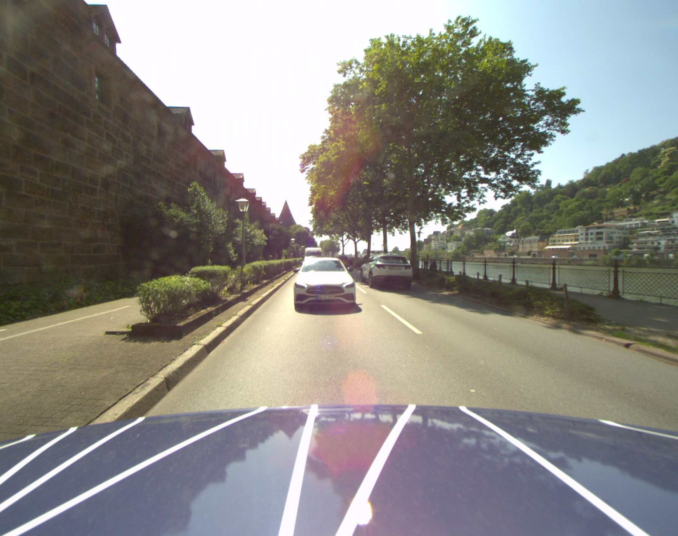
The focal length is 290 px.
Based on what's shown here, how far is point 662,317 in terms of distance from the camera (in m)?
8.20

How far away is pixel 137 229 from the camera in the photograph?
10815 mm

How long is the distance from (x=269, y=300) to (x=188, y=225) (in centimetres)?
599

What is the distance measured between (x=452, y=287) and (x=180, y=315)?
1100cm

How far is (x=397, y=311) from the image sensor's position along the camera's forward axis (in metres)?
8.65

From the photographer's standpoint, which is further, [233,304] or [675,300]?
[675,300]

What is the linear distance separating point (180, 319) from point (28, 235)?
18.7ft

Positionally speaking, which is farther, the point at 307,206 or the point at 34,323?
the point at 307,206

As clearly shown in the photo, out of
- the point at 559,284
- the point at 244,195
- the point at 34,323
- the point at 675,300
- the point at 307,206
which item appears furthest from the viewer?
the point at 307,206

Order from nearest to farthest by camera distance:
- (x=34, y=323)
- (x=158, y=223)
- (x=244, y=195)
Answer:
1. (x=34, y=323)
2. (x=158, y=223)
3. (x=244, y=195)

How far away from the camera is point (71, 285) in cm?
744

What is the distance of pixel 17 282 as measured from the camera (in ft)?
22.1

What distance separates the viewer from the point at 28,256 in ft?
23.1

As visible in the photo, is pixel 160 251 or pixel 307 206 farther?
pixel 307 206

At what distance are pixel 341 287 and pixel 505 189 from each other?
20.5 metres

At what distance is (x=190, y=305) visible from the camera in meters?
5.57

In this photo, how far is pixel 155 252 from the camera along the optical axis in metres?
11.4

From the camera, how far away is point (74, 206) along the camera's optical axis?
27.8 feet

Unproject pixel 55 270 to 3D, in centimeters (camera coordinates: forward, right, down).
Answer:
(790, -847, 9)

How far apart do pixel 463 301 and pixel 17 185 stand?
46.2ft

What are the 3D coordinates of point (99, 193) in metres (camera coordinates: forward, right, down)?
(9.57, -8.62, -2.67)

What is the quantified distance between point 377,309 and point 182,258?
921 centimetres

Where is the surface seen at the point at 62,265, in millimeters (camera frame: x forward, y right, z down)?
(8103, -8462, -71)
